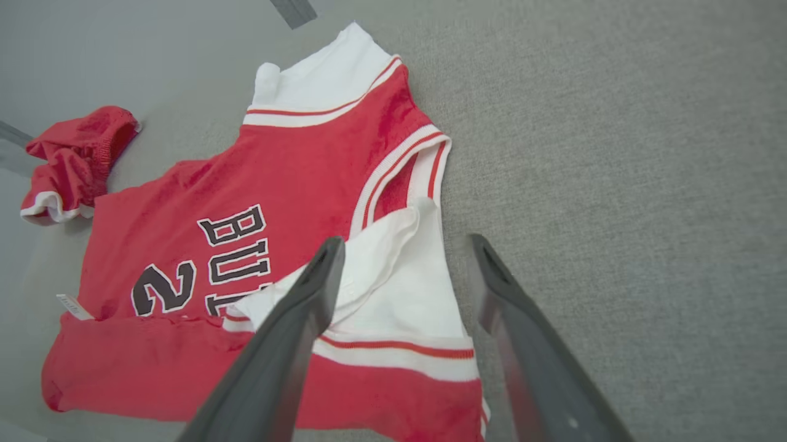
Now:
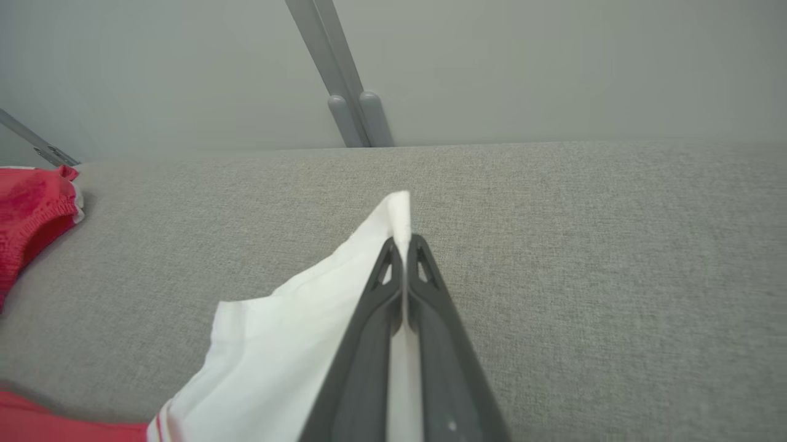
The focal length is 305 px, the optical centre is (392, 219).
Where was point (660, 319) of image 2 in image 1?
out of view
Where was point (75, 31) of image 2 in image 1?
[84, 42]
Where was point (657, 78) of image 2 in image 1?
out of view
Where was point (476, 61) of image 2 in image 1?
out of view
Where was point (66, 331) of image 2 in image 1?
[156, 161]
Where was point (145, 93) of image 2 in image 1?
[150, 82]
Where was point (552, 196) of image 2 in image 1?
out of view
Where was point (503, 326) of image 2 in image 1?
[396, 25]
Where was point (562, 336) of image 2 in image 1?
[424, 13]
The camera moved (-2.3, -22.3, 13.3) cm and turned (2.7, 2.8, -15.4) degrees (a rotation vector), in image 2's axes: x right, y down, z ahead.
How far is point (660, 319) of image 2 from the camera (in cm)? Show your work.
Match in image 1: out of view, so can't triangulate
Depth ≈ 14.9 cm
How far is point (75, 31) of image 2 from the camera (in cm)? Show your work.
Match in image 1: (84, 42)
Lens distortion: too large to triangulate
Depth ≈ 56.6 cm
